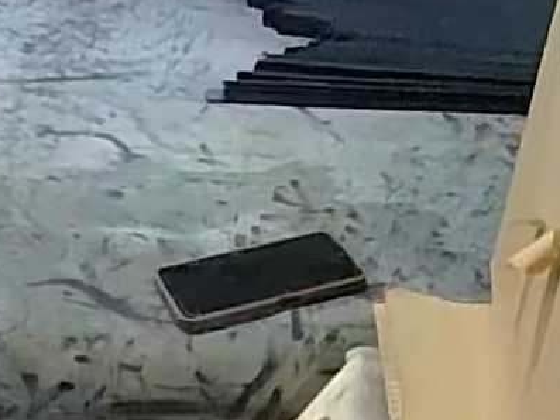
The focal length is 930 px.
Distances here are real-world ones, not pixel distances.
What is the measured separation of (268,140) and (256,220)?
155mm

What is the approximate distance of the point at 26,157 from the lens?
0.93m

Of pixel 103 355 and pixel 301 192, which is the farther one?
pixel 301 192

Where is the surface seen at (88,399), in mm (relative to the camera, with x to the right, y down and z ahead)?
(-150, 149, 719)

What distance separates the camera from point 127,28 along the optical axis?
1.23 m

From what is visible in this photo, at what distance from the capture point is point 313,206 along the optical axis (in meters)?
0.89

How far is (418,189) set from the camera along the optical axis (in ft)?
3.03

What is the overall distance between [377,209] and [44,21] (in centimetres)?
55.6

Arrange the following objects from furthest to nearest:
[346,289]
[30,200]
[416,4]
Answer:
[416,4] > [30,200] > [346,289]

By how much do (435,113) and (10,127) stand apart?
0.46 metres

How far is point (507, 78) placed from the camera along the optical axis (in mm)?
1084

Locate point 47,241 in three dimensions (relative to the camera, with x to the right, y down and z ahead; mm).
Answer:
(-204, 28, 813)

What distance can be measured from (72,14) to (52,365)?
2.162ft

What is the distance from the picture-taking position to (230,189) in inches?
35.44

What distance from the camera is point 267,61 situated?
1117 mm

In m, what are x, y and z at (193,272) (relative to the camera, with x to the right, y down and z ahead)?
(-0.072, 0.053, 0.777)

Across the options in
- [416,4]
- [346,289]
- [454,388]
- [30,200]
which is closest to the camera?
[454,388]

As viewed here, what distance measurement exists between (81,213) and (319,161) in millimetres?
248

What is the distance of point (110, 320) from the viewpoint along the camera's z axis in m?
0.73

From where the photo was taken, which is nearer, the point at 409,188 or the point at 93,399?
the point at 93,399

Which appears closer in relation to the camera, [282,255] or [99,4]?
[282,255]

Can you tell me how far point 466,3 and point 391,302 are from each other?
2.048 feet

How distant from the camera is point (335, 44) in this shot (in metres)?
1.15
